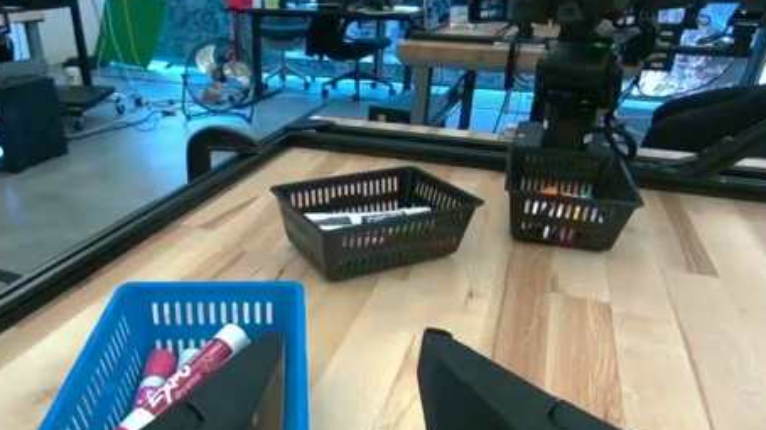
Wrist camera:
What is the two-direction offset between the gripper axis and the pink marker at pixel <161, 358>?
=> left 9.7 cm, down 10.9 cm
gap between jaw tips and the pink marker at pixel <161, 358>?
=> 24.0 cm
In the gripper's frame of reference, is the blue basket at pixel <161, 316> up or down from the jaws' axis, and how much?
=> down 8.8 cm
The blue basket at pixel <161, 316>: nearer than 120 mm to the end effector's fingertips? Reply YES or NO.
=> NO
